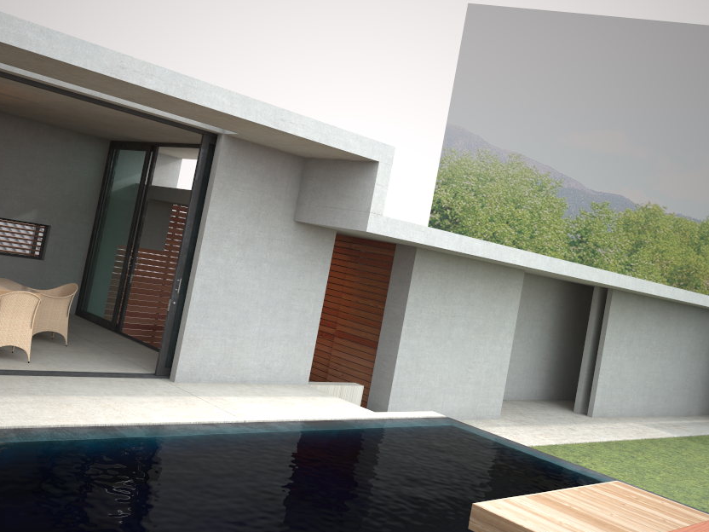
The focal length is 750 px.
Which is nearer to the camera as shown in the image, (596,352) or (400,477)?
(400,477)

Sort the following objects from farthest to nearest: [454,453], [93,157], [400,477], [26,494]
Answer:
1. [93,157]
2. [454,453]
3. [400,477]
4. [26,494]

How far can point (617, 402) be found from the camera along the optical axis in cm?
1842

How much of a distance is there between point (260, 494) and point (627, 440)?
37.4 feet

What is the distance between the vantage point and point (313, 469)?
720 cm

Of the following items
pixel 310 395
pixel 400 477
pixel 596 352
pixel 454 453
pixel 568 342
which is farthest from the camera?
pixel 568 342

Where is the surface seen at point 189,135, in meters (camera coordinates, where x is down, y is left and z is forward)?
(-1.86, 2.35, 10.58)

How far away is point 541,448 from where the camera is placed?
1306 centimetres

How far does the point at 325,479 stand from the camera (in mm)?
6966

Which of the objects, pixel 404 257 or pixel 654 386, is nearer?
pixel 404 257

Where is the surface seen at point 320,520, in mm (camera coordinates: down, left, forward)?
(1935, 259, 5916)

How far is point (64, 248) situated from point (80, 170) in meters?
1.43

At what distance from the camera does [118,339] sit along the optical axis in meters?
12.0

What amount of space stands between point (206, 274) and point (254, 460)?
11.1 ft

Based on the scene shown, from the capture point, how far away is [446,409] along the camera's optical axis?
13800 mm

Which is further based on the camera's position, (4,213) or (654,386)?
(654,386)

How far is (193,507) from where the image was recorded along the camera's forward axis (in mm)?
5673

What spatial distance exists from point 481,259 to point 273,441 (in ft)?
20.6

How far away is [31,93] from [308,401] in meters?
5.32

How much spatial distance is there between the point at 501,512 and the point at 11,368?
227 inches

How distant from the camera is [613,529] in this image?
20.6ft

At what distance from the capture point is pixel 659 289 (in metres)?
15.8

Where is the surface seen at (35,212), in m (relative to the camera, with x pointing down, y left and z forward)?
(-0.92, 5.53, 12.96)
